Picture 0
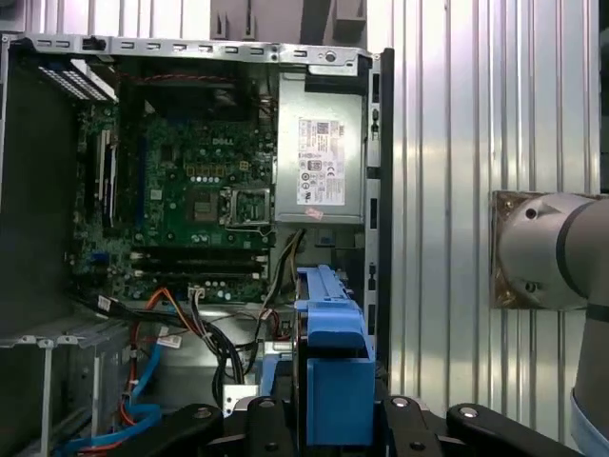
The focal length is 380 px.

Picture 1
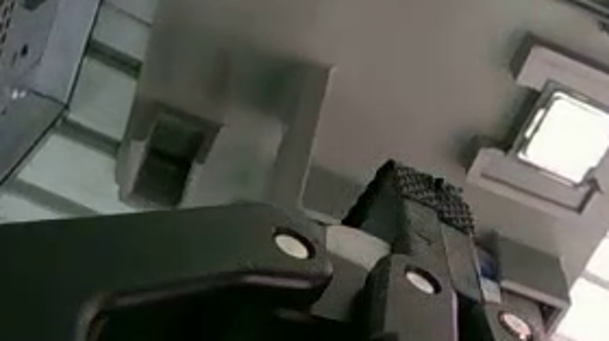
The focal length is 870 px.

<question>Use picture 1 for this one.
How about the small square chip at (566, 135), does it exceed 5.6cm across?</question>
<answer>Nope.</answer>
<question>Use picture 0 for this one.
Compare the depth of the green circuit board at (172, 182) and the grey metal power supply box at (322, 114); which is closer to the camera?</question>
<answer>grey metal power supply box</answer>
